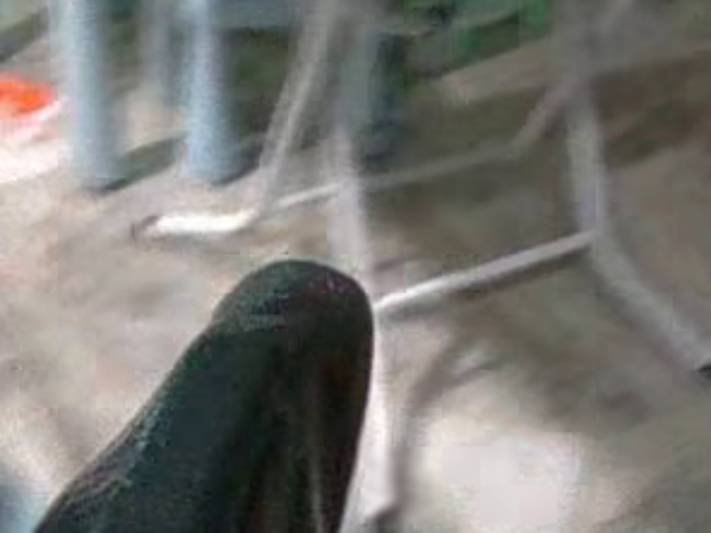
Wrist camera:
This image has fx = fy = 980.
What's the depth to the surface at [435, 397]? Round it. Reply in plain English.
I'd estimate 45 inches.
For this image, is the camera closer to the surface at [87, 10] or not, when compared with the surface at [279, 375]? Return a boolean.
False
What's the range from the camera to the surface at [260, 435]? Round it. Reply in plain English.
Somewhere near 3 inches.
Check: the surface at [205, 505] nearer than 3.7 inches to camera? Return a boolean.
True
